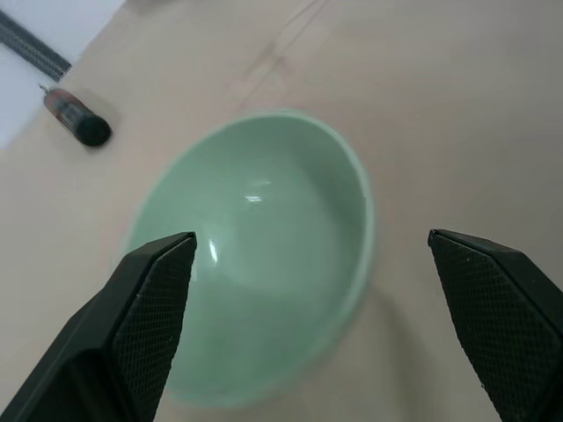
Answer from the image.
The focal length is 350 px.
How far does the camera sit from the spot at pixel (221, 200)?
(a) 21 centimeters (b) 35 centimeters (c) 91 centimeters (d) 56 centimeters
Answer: (a) 21 centimeters
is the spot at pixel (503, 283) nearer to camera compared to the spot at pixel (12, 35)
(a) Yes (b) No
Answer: (a) Yes
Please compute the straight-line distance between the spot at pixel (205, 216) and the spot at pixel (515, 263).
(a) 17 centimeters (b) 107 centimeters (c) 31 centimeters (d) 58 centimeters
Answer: (a) 17 centimeters
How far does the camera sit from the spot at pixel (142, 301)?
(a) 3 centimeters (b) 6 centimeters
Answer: (b) 6 centimeters
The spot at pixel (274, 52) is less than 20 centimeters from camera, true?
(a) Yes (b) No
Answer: (b) No
